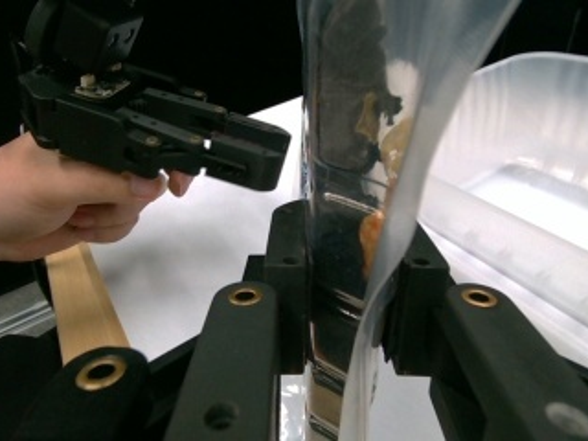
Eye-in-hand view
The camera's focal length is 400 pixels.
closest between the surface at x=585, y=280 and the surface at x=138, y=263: The surface at x=585, y=280.
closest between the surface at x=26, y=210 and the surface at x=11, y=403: The surface at x=26, y=210.
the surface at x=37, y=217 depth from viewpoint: 22.5 centimetres.
